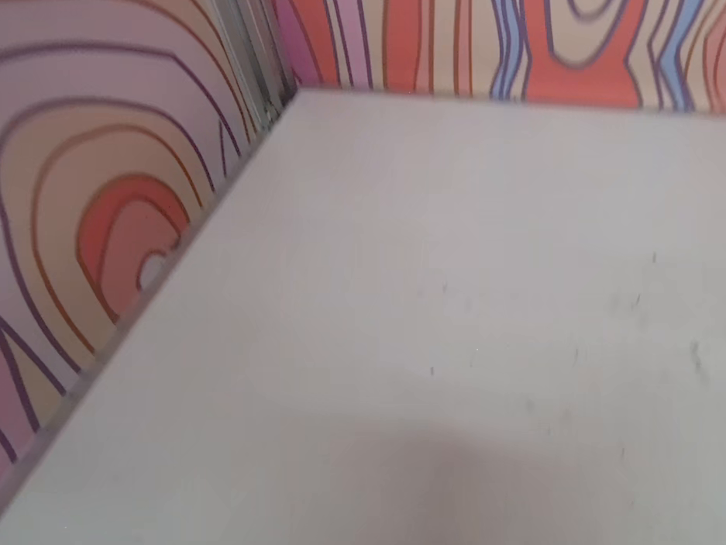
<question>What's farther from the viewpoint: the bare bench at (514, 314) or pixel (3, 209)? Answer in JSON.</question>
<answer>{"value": "pixel (3, 209)"}</answer>
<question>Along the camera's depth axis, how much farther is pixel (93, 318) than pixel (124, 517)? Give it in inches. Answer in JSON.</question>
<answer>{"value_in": 5.3}</answer>
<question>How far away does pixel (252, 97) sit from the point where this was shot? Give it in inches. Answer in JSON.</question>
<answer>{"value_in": 20.1}</answer>
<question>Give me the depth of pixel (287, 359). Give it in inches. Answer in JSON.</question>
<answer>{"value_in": 11.4}</answer>
